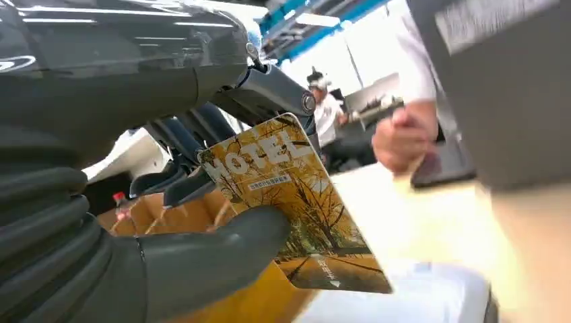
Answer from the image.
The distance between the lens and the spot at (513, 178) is 23.7 centimetres.
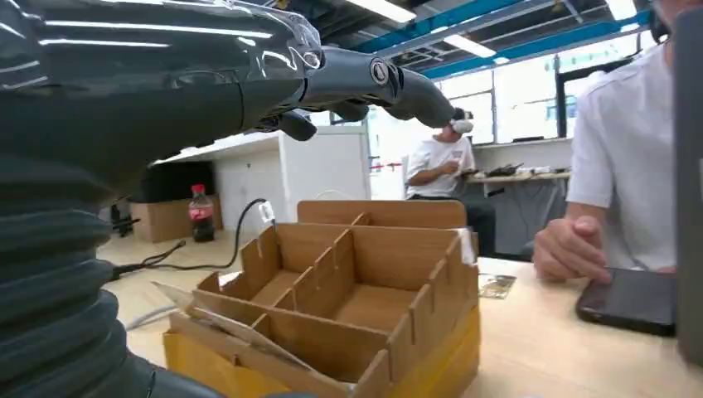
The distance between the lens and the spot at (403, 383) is 19.2 centimetres.
